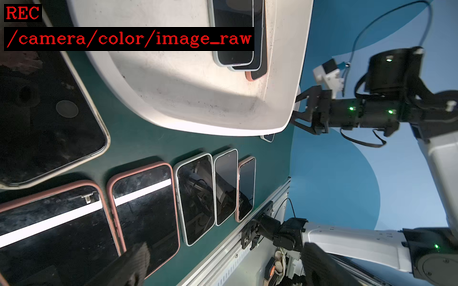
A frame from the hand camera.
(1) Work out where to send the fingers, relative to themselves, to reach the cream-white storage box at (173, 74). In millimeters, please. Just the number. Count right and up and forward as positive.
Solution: [-64, +82, +155]
